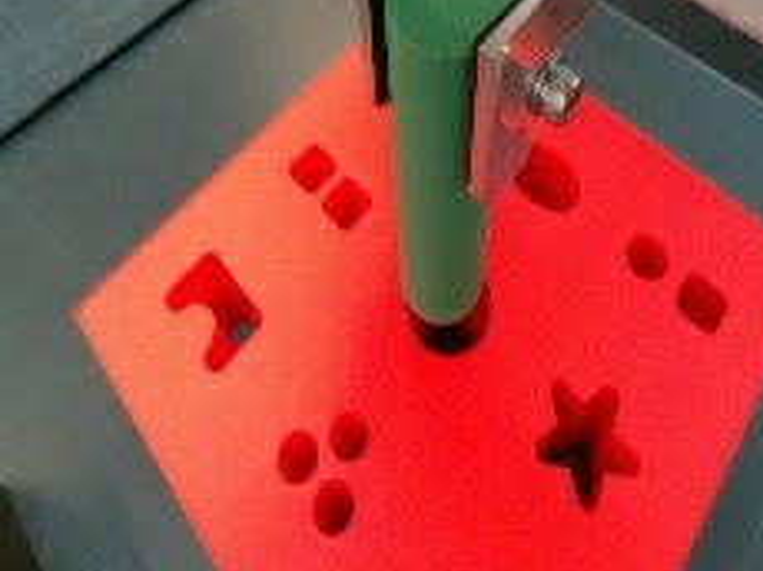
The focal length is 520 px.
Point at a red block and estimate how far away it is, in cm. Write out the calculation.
Pixel: (346, 479)
Endpoints: (143, 245), (712, 501)
Apparent size = sqrt((712 - 143)^2 + (501 - 245)^2) = 624 px
Real size: about 24.4 cm
Distance = focal length * real size / apparent size = 520 * 24.4 / 624 = 20.3 cm
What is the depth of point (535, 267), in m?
0.222
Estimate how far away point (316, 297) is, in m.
0.221
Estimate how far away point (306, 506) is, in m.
0.183
